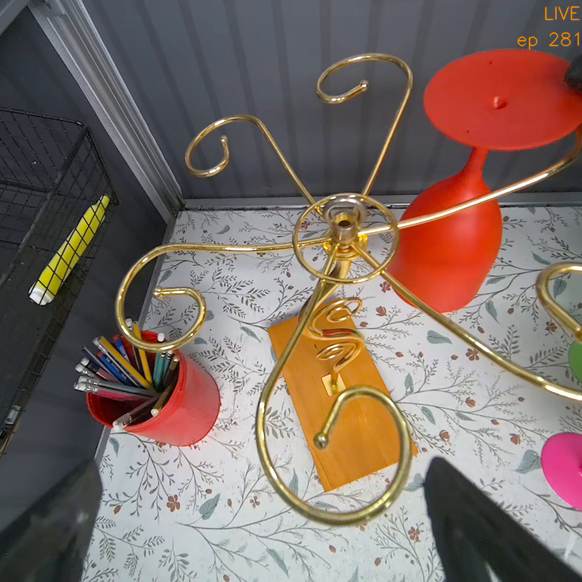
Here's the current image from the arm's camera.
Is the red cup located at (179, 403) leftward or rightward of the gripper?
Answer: That's left.
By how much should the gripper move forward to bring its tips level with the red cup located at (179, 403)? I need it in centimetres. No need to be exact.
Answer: 20 centimetres in the pointing direction.
